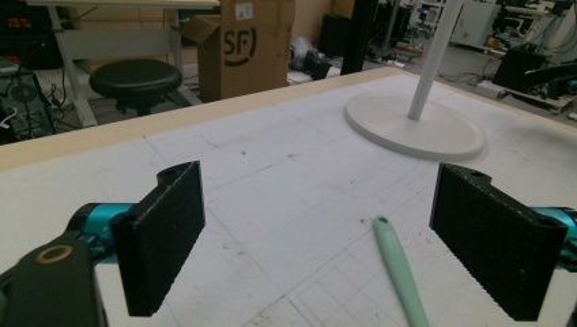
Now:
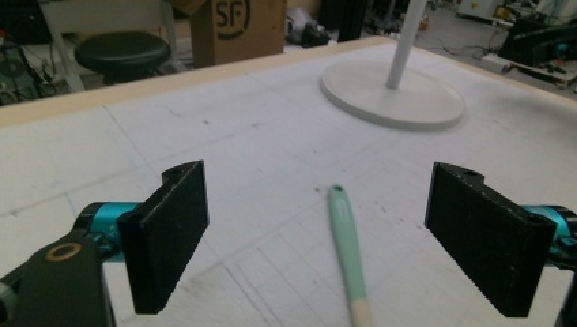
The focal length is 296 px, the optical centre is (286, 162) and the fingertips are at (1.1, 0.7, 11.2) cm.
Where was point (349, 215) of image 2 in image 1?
[398, 247]
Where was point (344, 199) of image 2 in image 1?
[391, 230]
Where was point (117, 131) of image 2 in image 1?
[160, 162]
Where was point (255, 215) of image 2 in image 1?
[308, 248]
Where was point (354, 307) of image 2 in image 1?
out of view
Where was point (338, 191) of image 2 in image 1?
[382, 222]
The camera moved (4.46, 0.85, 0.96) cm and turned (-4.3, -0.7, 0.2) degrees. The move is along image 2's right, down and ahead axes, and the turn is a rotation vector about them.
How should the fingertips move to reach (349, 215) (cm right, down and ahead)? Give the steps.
Match in image 1: (398, 247)
Lens distortion: small
Without the rotation = (398, 247) rotated by (4.3, 0.7, -0.2) degrees = (400, 223)
Parallax in x = 400 - 349 = 51 px
Pixels from centre = 400 - 286 = 114 px
Depth = (focal length × move right - pixels from centre × move ahead) / parallax = (296 × 4.46 - 114 × 0.96) / 51 = (1320.16 - 109.44) / 51 = 1210.72 / 51 = 23.7 cm
Right of the camera = (x - centre x) × depth / focal length = (349 - 286) × 23.7 / 296 = 5.0 cm
Down from the camera = (y - centre y) × depth / focal length = (215 - 162) × 23.7 / 296 = 4.2 cm
From the fingertips = (right, down, depth) - fingertips = (5.0, 4.2, 23.7) - (1.1, 0.7, 11.2) = (3.9, 3.5, 12.5) cm
If I closed now, would that point be between the fingertips? no
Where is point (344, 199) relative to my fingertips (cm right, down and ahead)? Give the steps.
Match in image 1: (391, 230)
Lens distortion: small
Without the rotation = (391, 230) rotated by (4.3, 0.7, -0.2) degrees = (394, 207)
Parallax in x = 394 - 344 = 50 px
Pixels from centre = 394 - 286 = 108 px
Depth = (focal length × move right - pixels from centre × move ahead) / parallax = (296 × 4.46 - 108 × 0.96) / 50 = (1320.16 - 103.68) / 50 = 1216.48 / 50 = 24.3 cm
Right of the camera = (x - centre x) × depth / focal length = (344 - 286) × 24.3 / 296 = 4.8 cm
Down from the camera = (y - centre y) × depth / focal length = (199 - 162) × 24.3 / 296 = 3.0 cm
From the fingertips = (right, down, depth) - fingertips = (4.8, 3.0, 24.3) - (1.1, 0.7, 11.2) = (3.7, 2.3, 13.1) cm
If I closed now, would that point be between the fingertips? no
